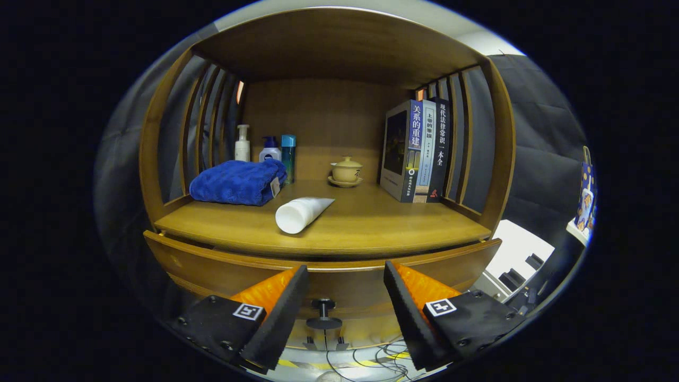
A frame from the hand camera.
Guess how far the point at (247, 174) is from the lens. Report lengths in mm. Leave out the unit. 298
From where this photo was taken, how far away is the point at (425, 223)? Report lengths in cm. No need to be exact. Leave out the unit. 26
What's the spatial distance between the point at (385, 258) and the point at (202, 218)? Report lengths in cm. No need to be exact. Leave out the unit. 28
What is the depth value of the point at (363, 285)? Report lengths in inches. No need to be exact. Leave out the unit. 6
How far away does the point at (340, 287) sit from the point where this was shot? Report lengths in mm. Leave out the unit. 143
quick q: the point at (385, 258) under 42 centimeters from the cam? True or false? True
